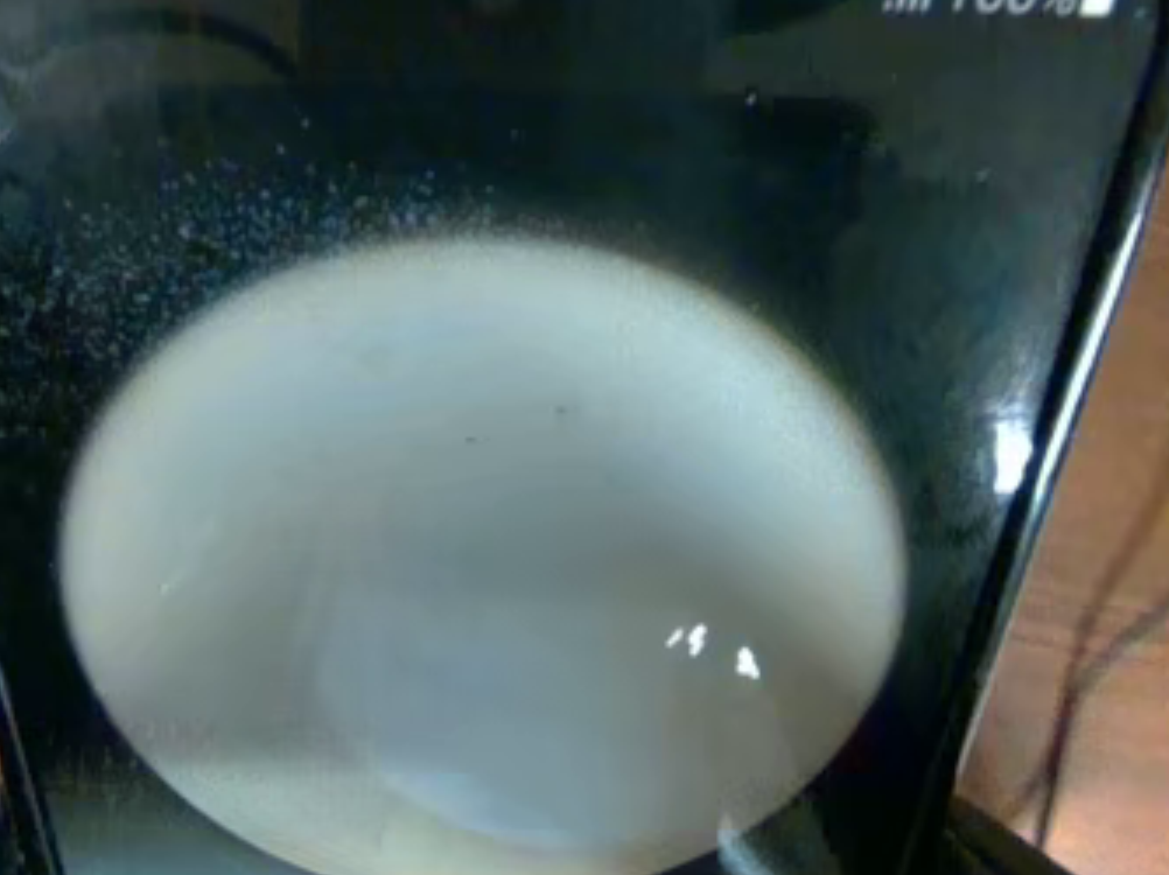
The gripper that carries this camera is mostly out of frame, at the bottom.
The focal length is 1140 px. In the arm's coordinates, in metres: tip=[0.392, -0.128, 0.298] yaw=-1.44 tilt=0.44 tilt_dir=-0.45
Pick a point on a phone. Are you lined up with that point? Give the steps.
Phone: at (498, 194)
Spot straight below the gripper: (483, 855)
Offset right in the picture ≈ -0.007 m
Offset up in the picture ≈ 0.050 m
Picture right, in the arm's axes = (cos(yaw), sin(yaw)) = (cos(-1.44), sin(-1.44)) = (0.130, -0.991)
Picture up, in the arm's axes = (-sin(yaw), cos(yaw)) = (0.991, 0.130)
Move = offset right × picture right + offset up × picture up = -0.007 × (0.130, -0.991) + 0.050 × (0.991, 0.130) = (0.049, 0.013) m
New position = tip + move = (0.392, -0.128) + (0.049, 0.013) = (0.441, -0.115) m
Length of the move = √(0.049² + 0.013²) = 0.051 m
Lined up (within 0.02 m)? 0.051 ≥ 0.02, so no
